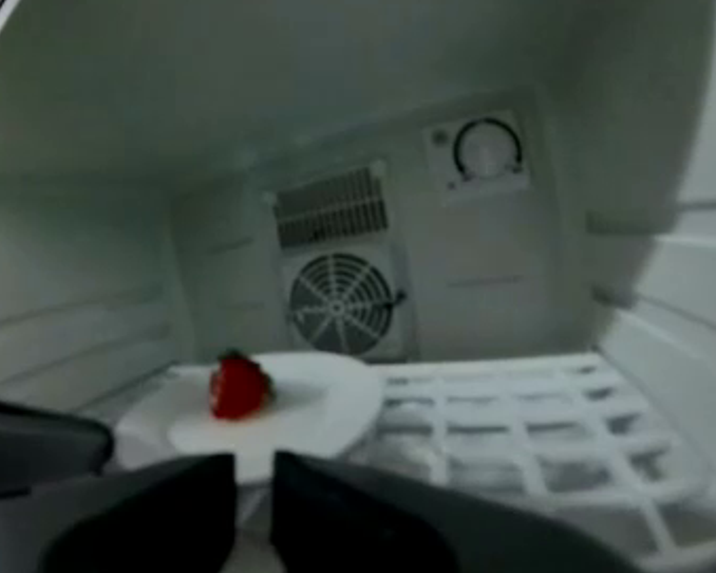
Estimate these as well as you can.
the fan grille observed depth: 25 centimeters
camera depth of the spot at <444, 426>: 15 centimeters
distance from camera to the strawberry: 17 centimeters
